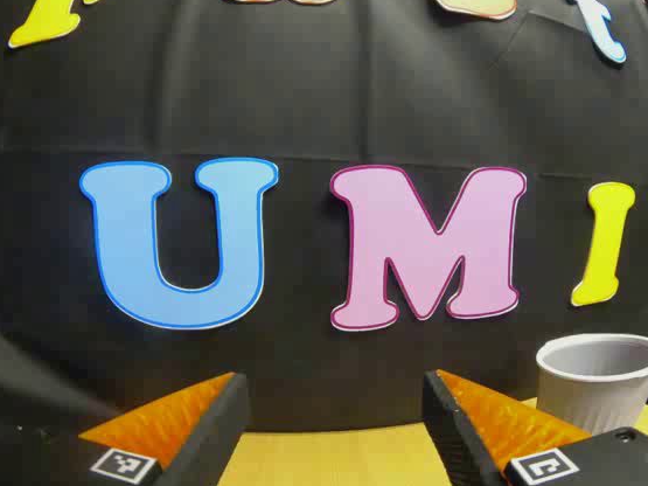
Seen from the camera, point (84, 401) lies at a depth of 541 millimeters.
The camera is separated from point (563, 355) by 530 millimeters.
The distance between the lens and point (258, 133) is 524 millimeters.
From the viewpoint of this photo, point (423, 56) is 534 millimeters away.
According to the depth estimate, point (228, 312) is 554 millimeters from the camera.
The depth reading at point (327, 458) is 579 millimeters.
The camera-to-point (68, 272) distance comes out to 510 millimeters.
